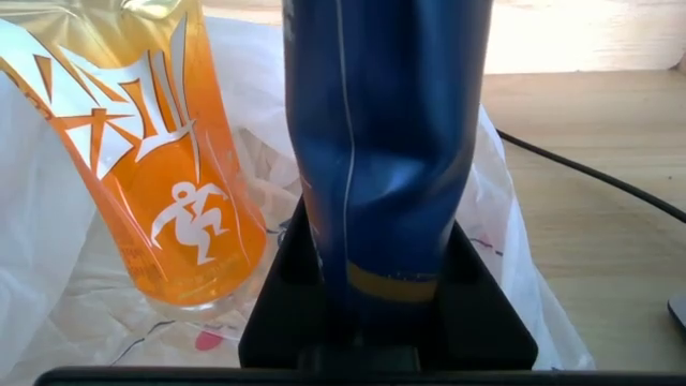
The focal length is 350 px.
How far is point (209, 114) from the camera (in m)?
0.139
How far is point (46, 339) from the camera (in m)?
0.167
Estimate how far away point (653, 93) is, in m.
0.347
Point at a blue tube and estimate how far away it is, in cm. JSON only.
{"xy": [384, 57], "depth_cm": 4.5}
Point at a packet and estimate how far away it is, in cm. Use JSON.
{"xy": [105, 59], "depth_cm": 10.1}
